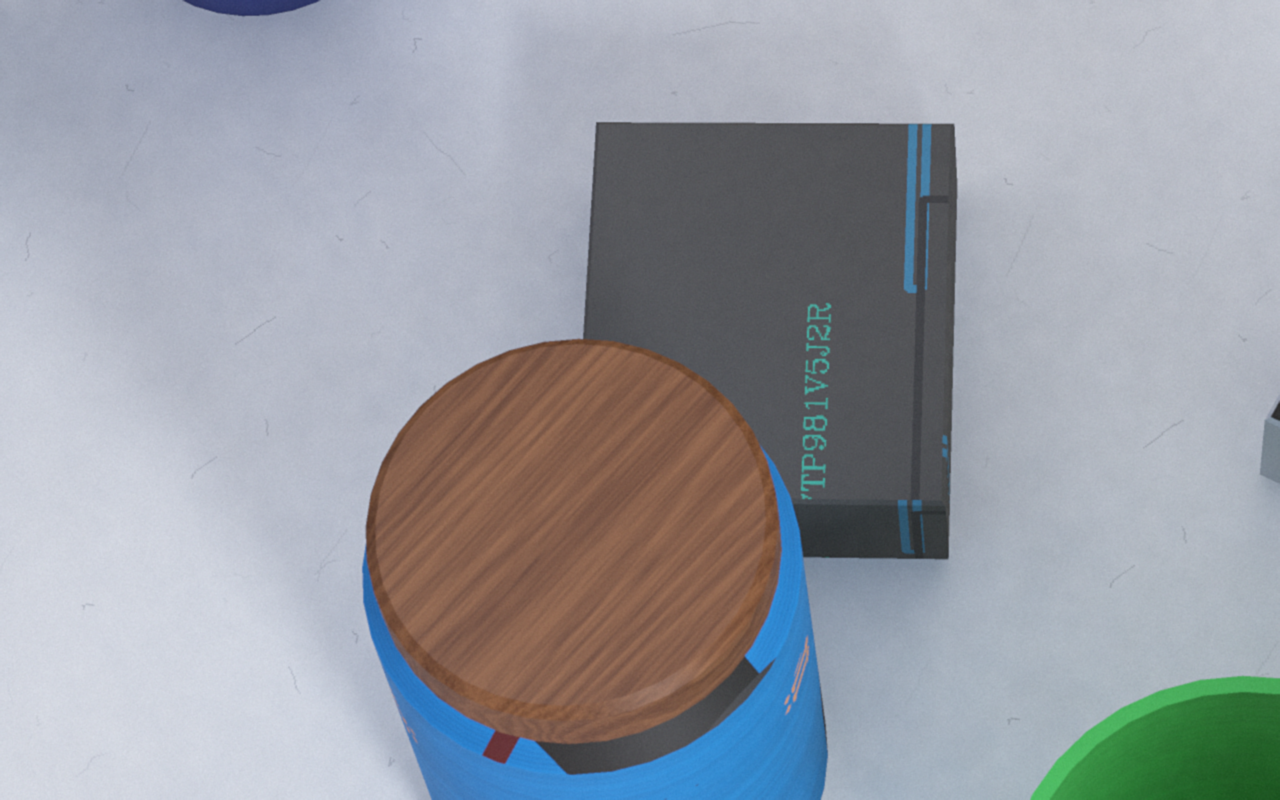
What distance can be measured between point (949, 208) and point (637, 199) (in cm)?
6.2

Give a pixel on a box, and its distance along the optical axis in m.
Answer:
(798, 303), 0.908 m

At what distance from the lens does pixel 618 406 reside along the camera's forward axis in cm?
79.9

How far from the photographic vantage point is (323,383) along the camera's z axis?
3.088ft

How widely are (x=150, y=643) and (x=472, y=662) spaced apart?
0.155 metres

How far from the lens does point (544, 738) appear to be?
0.787m

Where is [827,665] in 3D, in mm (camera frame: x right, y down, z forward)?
(37, 52, 906)

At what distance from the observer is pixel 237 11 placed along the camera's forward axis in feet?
3.203

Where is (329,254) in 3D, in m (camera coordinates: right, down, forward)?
(-0.064, -0.030, 0.953)

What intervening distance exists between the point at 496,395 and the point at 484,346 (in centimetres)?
14.0

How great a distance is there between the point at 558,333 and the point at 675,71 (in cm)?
6.4

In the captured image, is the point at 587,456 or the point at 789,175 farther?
the point at 789,175

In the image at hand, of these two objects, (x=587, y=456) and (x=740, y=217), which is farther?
(x=740, y=217)

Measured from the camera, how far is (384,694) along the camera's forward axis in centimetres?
91.2

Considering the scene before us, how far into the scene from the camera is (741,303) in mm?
909

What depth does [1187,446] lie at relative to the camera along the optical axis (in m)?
0.919

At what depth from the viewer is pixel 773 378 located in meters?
0.902
